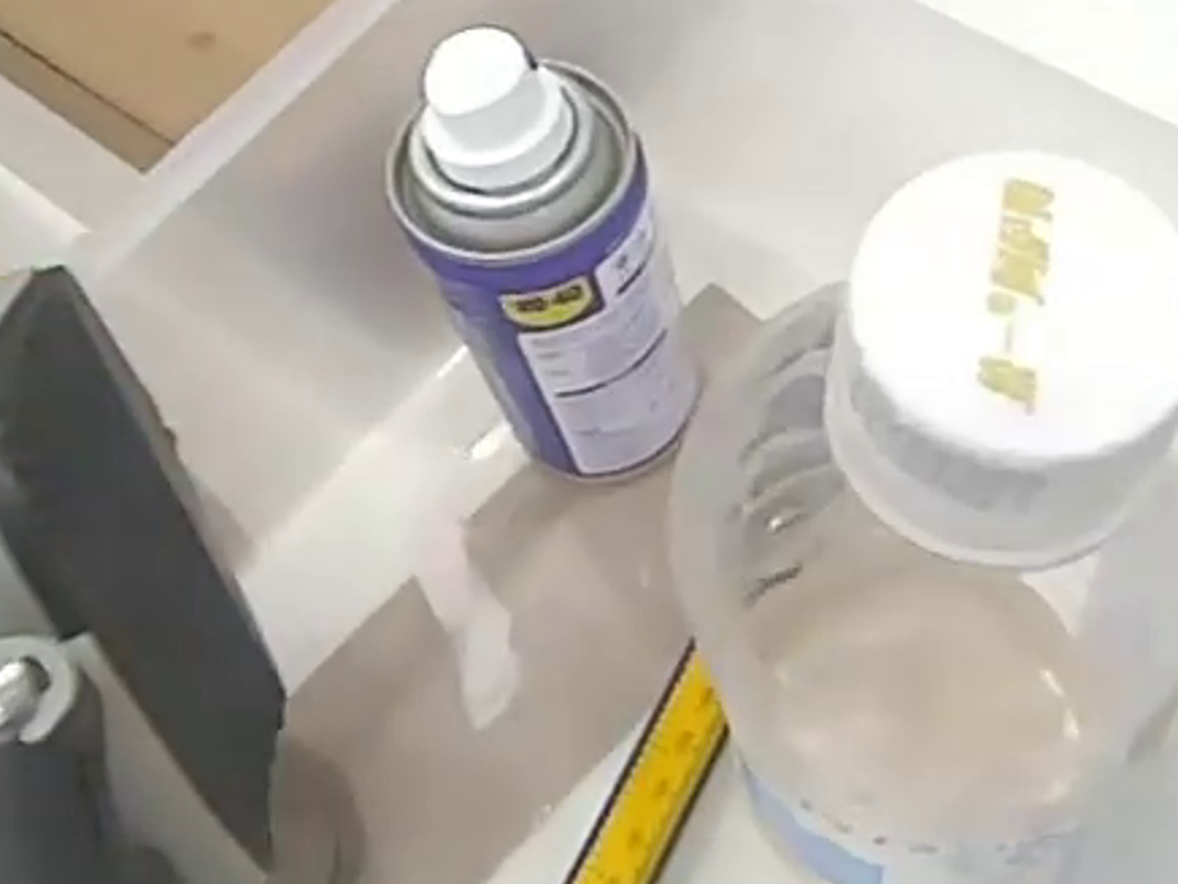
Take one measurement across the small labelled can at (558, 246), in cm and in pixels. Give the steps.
Real size ≈ 3.8 cm
Endpoints: (449, 301), (650, 201)
Size in pixels = √((650 − 449)² + (301 − 201)²) = 225 px
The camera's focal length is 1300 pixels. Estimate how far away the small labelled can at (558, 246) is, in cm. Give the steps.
Distance from the camera = focal length × real size ÷ size in pixels = 1300 × 3.8 ÷ 225 = 22.0 cm
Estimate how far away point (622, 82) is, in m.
0.30
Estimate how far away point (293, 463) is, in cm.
27.9
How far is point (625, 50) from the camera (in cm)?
29.1
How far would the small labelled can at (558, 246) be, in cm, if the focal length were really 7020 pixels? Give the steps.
Distance from the camera = focal length × real size ÷ size in pixels = 7020 × 3.8 ÷ 225 = 118.6 cm
